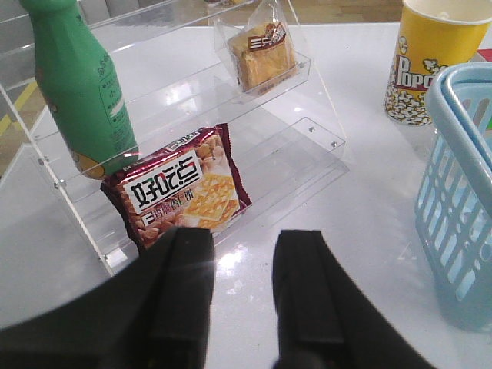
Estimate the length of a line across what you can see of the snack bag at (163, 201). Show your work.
Actual span ~ 13.5 cm
Opposite edges: (124, 221), (235, 167)
Span in pixels = sqrt((235 - 124)**2 + (221 - 167)**2) = 123 px
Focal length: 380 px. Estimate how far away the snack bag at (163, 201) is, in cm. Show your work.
Depth = focal length * actual span / span in pixels = 380 * 13.5 / 123 = 41.7 cm
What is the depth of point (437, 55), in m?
0.50
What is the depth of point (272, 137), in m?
0.59
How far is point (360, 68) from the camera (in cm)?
72.5
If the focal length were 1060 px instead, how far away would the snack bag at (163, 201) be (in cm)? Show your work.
Depth = focal length * actual span / span in pixels = 1060 * 13.5 / 123 = 116.3 cm
